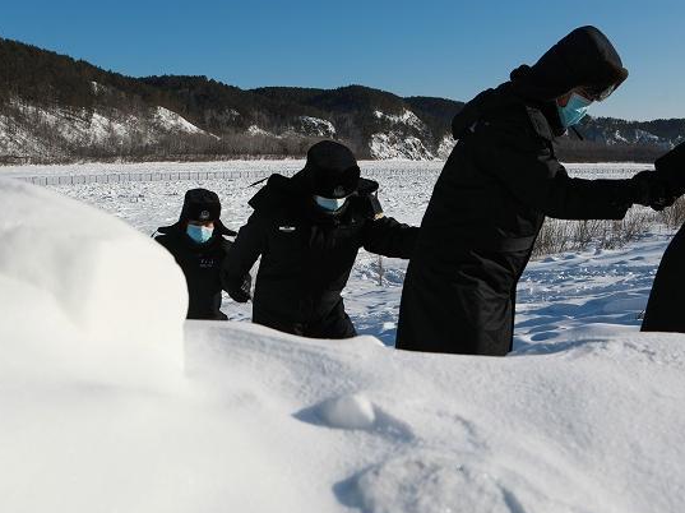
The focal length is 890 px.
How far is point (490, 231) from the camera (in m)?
3.084
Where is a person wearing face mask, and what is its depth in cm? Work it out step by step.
Location: (510, 198)
Edge pixels: (424, 349), (602, 35)
Span in pixels = sqrt((602 - 424)^2 + (349 - 35)^2) = 361 px
Physical span ≈ 125.0 cm
Distance from the camera = focal length * physical span / span in pixels = 890 * 125.0 / 361 = 308.2 cm
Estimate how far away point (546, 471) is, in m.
1.851
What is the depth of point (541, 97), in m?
3.001
